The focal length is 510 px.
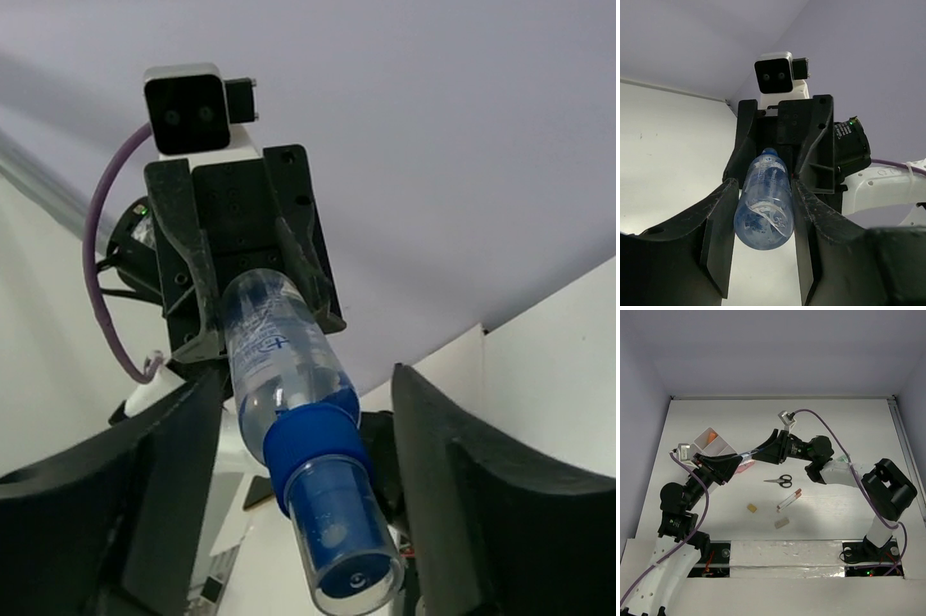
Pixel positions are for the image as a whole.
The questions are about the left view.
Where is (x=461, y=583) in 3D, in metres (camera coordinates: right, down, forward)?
(0.024, 0.042, 0.076)

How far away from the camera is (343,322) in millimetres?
231

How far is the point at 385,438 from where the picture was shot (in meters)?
0.443

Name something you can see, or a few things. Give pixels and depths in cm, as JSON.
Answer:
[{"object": "blue cap", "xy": [311, 443], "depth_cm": 10.5}]

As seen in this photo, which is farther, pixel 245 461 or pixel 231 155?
pixel 245 461

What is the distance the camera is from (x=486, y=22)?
49.0 centimetres

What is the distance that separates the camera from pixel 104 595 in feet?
0.237

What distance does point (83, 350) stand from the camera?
0.874 meters

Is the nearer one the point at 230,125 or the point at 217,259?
the point at 217,259

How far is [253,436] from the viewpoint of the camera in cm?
12.4

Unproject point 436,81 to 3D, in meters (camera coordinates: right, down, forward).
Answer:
(0.135, -0.240, 0.533)

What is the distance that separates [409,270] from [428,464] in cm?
59.6

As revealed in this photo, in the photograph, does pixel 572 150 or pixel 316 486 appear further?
pixel 572 150

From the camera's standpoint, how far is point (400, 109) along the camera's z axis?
0.560m

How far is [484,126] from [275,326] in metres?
0.490

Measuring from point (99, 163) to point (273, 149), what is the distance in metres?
0.515

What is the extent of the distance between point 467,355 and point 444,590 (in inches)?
23.77

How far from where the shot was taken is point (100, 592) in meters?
0.071
